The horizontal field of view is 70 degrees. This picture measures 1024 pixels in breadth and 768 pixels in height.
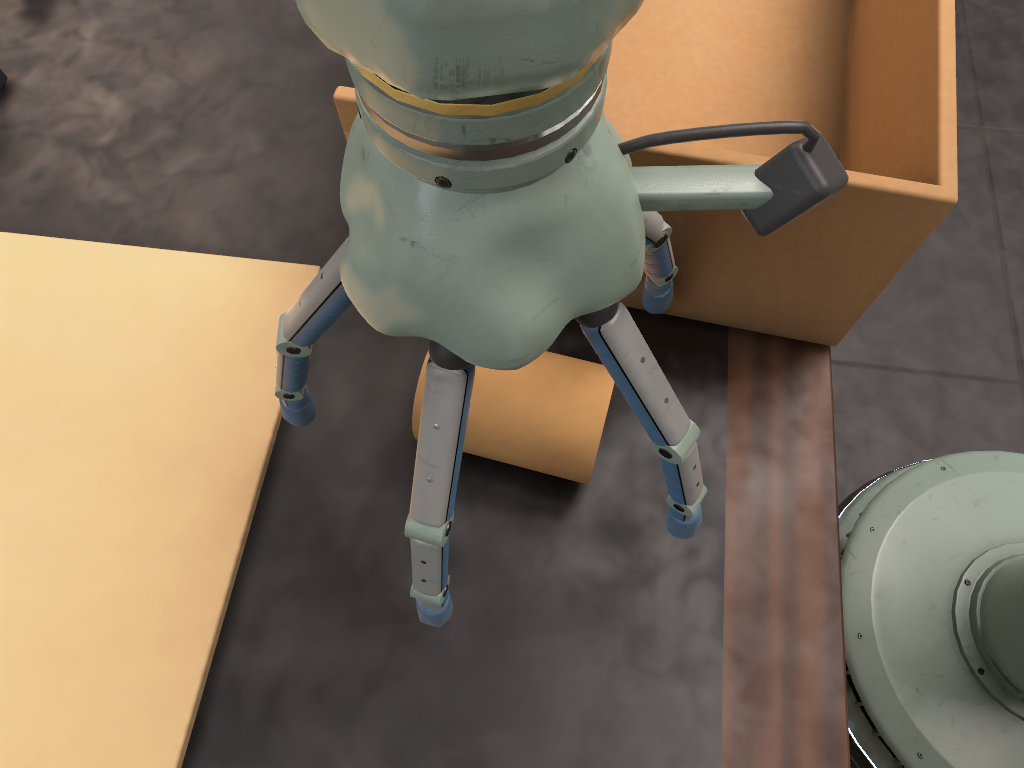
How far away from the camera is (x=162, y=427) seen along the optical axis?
0.39m

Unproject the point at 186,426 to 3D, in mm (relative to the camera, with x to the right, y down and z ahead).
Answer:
(-175, 23, 393)

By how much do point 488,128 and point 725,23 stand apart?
0.44 meters

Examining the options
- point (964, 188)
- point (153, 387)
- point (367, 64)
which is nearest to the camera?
point (367, 64)

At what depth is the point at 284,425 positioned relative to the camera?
0.40 m

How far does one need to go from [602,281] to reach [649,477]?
0.665 ft

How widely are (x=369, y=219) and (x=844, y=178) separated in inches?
5.23

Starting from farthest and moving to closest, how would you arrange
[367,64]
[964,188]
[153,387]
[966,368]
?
[964,188]
[966,368]
[153,387]
[367,64]

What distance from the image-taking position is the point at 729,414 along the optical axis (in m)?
0.40

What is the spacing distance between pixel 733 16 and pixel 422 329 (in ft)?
1.43

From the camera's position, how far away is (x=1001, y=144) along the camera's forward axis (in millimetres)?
1412

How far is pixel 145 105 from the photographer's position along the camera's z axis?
1.643ft

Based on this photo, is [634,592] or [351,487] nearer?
[634,592]

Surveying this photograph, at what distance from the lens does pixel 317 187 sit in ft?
1.54

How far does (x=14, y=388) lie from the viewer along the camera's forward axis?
1.328 ft

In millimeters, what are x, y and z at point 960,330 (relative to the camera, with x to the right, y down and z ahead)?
(767, -91, 1247)

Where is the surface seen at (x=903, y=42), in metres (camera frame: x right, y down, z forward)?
(0.206, -0.179, 0.383)

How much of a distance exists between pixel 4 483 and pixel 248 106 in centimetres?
28.2

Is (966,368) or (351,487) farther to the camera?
(966,368)

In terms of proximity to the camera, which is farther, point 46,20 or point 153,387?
point 46,20

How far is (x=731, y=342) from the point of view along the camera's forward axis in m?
0.42

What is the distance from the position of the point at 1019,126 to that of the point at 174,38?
5.096 ft

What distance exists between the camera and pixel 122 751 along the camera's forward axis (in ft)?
1.08
